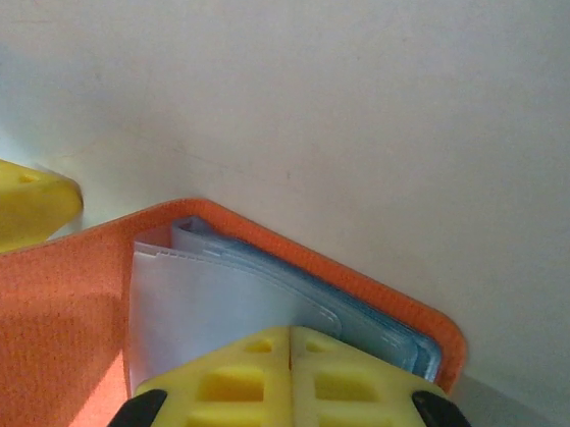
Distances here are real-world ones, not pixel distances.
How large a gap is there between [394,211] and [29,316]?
0.086m

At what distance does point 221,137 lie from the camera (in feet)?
0.311

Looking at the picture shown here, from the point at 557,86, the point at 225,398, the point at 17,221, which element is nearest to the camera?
the point at 557,86

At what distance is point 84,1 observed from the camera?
10.9 centimetres

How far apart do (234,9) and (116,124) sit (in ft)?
0.191

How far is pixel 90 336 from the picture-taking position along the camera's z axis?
0.366ft

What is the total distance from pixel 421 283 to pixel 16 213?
13.3 centimetres

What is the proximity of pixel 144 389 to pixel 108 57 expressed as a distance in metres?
0.090

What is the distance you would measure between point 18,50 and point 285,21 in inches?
4.73

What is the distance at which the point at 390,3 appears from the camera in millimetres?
62

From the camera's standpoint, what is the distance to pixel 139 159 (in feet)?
0.389

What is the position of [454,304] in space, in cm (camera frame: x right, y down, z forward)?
(3.1, 1.6, 7.3)

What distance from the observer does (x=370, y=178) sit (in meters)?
0.075

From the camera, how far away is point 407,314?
0.256ft

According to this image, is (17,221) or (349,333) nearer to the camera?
(349,333)

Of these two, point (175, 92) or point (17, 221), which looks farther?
point (17, 221)

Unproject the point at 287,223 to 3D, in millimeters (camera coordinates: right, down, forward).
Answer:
(0, 2, 91)

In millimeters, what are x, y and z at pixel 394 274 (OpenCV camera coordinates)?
(21, 12, 79)

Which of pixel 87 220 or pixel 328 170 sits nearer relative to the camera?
pixel 328 170

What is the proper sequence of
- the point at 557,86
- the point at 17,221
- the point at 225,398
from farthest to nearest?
the point at 17,221 > the point at 225,398 > the point at 557,86

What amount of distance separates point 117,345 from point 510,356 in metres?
0.105

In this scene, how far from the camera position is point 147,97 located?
0.350 ft

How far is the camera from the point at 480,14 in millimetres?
56
